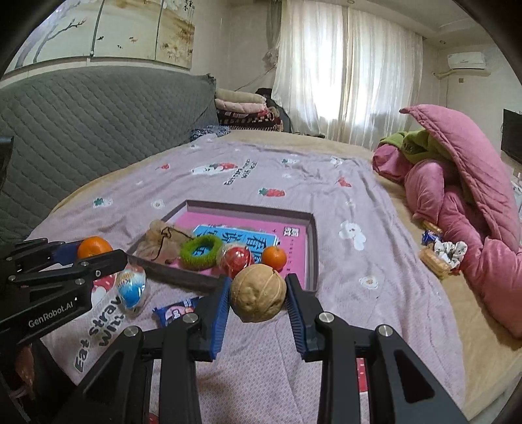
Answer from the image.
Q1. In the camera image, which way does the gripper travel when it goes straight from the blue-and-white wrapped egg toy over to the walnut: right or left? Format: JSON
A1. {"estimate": "right"}

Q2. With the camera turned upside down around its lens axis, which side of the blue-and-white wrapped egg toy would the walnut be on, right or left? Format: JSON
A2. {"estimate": "left"}

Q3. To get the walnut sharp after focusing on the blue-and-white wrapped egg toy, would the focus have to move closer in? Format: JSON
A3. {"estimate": "yes"}

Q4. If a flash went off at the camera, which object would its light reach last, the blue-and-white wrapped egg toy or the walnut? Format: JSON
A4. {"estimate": "the blue-and-white wrapped egg toy"}

